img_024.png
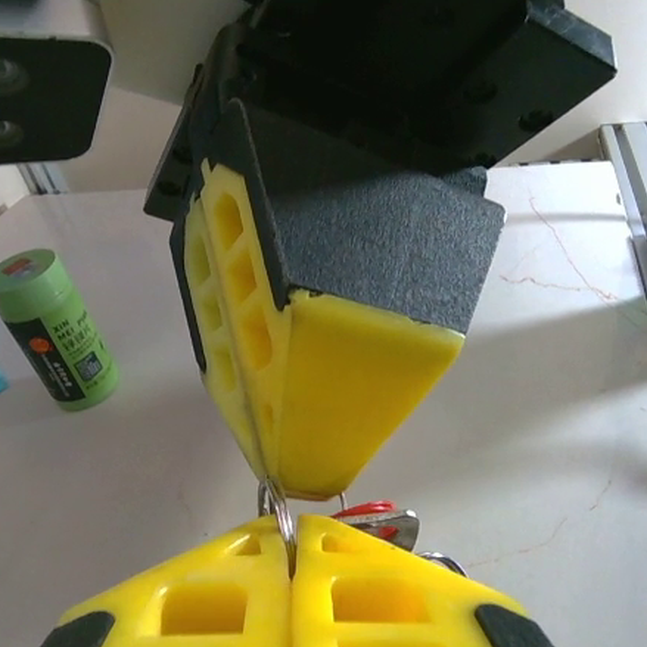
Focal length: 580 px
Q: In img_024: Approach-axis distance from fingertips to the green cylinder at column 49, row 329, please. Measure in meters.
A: 0.263 metres
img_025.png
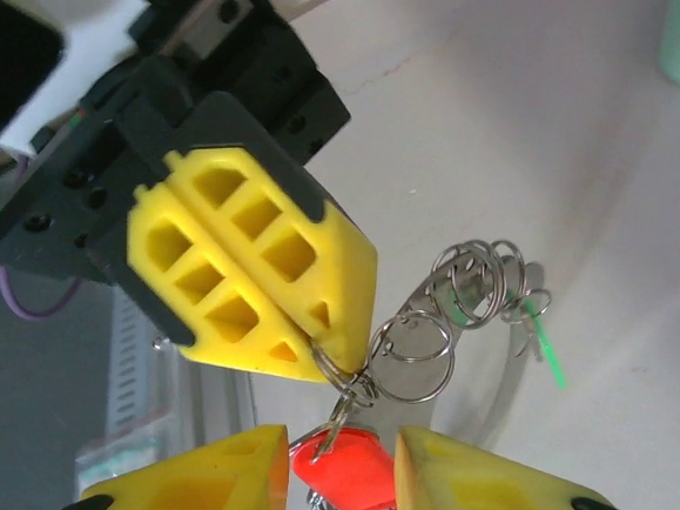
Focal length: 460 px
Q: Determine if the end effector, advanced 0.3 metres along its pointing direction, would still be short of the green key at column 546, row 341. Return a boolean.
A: false
